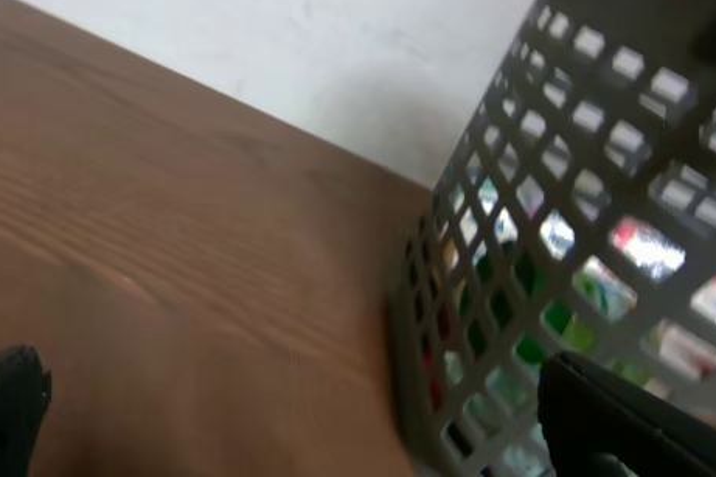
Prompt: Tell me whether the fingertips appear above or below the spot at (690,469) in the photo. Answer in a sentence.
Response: The fingertips appear above the spot at (690,469) in the photo.

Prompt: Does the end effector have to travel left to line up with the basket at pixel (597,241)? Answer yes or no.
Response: no

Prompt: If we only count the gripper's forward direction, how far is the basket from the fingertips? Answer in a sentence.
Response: Along the tool axis, the basket sits beyond the tool tip by 9.7cm.

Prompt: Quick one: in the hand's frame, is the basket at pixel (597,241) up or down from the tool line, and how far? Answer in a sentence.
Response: For the arm to point straight at the basket at pixel (597,241), its up/down shift in gripper coordinates is 2.8cm down.

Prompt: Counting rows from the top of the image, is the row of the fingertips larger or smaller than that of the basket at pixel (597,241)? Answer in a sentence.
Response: The row number is larger for the fingertips.

